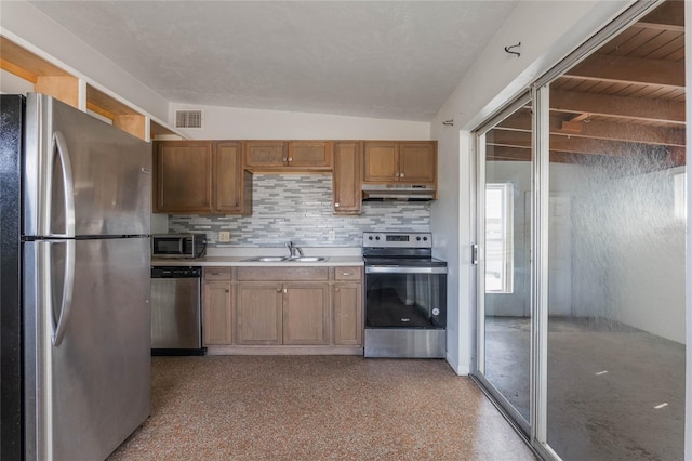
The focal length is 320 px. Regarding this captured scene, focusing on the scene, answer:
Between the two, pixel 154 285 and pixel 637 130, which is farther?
pixel 154 285

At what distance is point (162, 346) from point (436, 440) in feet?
8.37

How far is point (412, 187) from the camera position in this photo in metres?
3.24

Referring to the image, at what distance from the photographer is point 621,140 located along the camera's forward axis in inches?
47.5

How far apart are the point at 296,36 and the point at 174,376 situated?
2741 mm

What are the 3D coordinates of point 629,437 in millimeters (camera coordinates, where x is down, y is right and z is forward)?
(783, 1073, 1201)

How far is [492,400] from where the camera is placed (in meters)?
2.23

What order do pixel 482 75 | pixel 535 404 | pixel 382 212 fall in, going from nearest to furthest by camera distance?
pixel 535 404
pixel 482 75
pixel 382 212

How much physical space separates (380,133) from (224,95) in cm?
163

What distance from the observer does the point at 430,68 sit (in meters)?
2.33

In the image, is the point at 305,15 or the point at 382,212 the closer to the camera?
the point at 305,15

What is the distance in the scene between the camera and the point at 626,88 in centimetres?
119

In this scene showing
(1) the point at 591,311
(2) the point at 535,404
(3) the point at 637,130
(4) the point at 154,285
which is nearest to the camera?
(3) the point at 637,130

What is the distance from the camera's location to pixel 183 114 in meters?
3.42

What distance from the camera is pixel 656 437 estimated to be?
42.9 inches

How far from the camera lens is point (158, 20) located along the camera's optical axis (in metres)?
1.91

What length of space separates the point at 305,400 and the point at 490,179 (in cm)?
211

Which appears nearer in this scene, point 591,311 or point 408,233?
point 591,311

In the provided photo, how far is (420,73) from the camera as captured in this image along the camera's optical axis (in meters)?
2.39

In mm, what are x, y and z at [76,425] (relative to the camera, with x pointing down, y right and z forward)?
(860, -1189, 1400)

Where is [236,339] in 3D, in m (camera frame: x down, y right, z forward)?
(1.04, -1.05, 3.04)

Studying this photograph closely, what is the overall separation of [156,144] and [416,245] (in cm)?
291

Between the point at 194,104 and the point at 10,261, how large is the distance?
8.73ft
